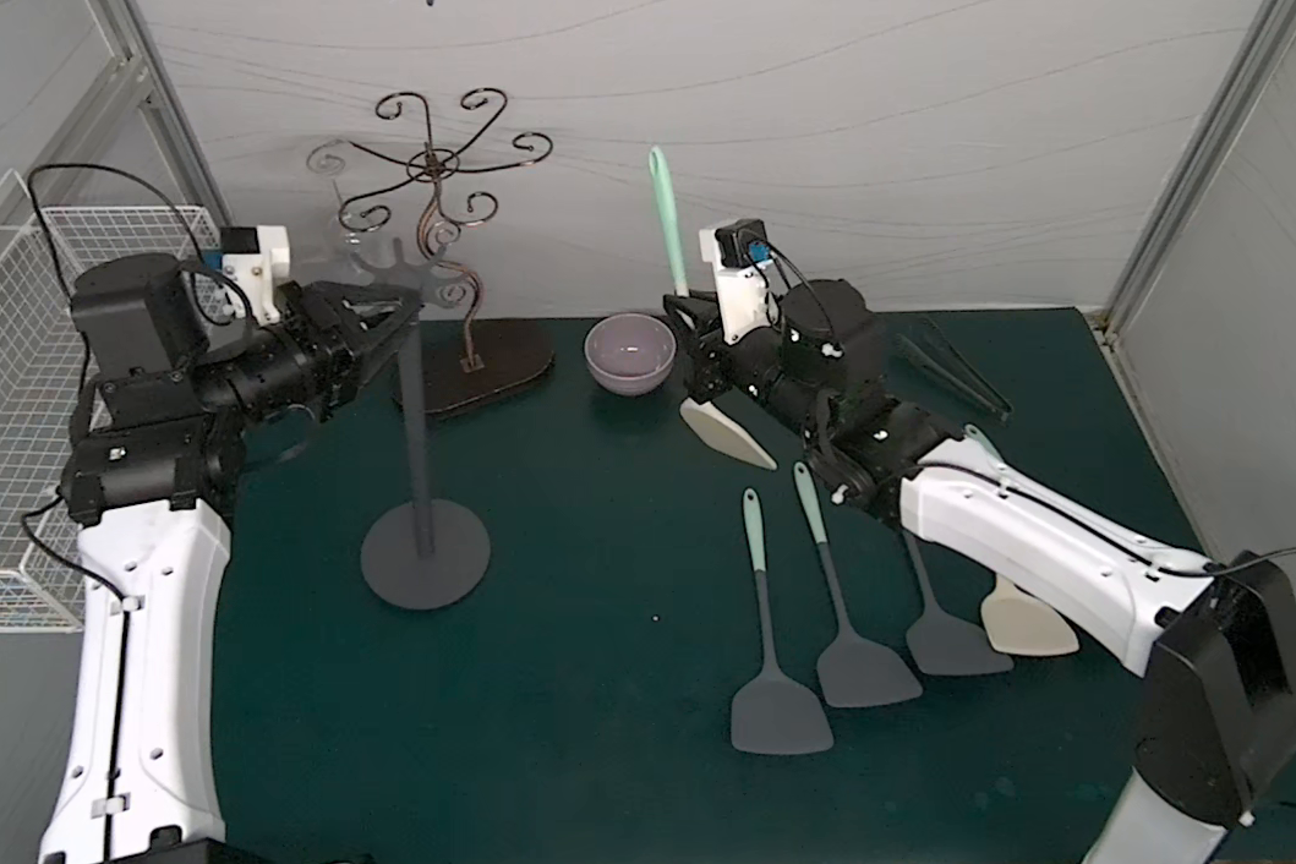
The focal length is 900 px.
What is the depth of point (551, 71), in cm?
97.3
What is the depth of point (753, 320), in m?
0.71
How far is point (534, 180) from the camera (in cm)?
92.6
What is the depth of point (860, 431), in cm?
63.9
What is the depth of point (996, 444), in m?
1.10
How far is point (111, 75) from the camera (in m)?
0.92
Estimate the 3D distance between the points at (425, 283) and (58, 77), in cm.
45.5
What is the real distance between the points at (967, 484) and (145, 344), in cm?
50.7
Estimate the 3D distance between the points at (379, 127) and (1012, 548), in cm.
79.4
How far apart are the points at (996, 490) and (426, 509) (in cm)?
58.1
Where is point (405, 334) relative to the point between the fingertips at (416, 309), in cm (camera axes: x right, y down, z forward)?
-0.9, 2.0, 0.1
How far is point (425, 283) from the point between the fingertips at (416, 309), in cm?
2.3
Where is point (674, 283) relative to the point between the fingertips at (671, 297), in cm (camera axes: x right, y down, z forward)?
0.3, -1.0, -2.2
